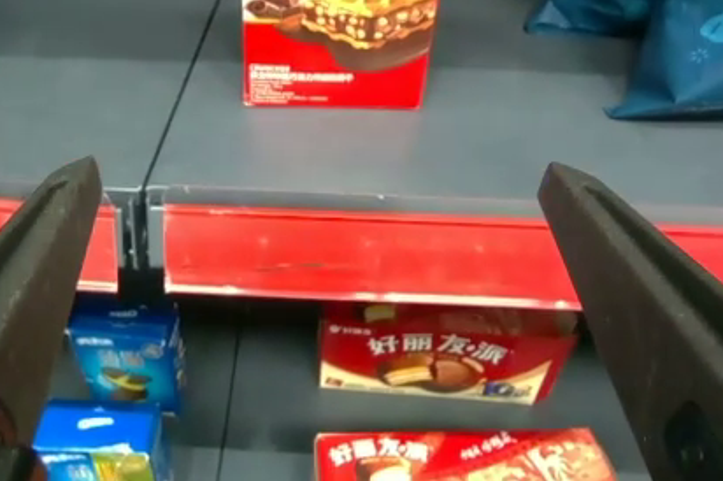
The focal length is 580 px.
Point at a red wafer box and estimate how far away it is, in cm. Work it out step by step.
Position in the image: (393, 466)
Opposite edges: (316, 465), (609, 465)
Size in pixels = 609 - 316 = 293 px
Real size ≈ 25.8 cm
Distance = focal length * real size / size in pixels = 580 * 25.8 / 293 = 51.1 cm
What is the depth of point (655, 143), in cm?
31.6
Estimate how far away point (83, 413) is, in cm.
50.5
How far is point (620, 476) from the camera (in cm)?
60.7
